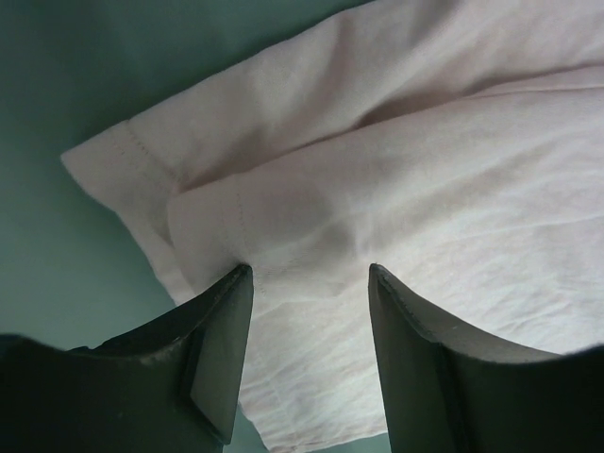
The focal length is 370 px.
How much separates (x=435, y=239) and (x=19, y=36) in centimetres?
16.9

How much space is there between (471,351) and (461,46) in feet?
0.336

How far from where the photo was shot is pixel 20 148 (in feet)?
0.434

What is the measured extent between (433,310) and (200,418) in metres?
0.062

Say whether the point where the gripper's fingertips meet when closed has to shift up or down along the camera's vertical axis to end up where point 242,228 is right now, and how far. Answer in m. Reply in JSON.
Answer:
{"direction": "up", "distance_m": 0.018}

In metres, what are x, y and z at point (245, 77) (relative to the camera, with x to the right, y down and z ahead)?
(-0.020, -0.049, 0.122)

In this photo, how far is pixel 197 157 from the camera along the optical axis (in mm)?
135

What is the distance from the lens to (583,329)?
238 millimetres

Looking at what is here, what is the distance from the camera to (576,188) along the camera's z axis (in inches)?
6.11

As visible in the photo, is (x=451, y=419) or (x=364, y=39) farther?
(x=364, y=39)

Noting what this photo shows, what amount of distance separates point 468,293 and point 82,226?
19.8 centimetres

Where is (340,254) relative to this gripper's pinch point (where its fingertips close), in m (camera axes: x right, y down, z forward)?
(0.013, -0.007, 0.009)

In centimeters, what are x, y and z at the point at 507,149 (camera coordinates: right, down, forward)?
(7.6, -2.9, 13.8)

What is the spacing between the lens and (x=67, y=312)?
0.183m

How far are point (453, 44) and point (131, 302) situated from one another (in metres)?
0.179

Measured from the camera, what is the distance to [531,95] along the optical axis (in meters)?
0.129

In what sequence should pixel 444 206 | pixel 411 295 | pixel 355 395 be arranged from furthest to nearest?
pixel 355 395, pixel 444 206, pixel 411 295

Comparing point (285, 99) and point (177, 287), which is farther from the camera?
point (177, 287)

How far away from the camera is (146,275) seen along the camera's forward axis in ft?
0.573

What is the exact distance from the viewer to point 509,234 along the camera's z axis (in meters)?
0.184

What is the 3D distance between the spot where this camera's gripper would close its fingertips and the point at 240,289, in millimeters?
35

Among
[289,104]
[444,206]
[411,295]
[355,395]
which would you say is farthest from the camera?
[355,395]

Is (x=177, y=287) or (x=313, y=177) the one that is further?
(x=177, y=287)

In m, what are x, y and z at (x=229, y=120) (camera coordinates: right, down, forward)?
(-0.027, -0.037, 0.128)

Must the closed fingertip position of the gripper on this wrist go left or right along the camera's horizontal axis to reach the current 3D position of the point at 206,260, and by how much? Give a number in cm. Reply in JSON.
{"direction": "left", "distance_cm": 4.3}

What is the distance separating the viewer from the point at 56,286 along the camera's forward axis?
172 millimetres

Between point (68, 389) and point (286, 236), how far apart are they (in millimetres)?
109
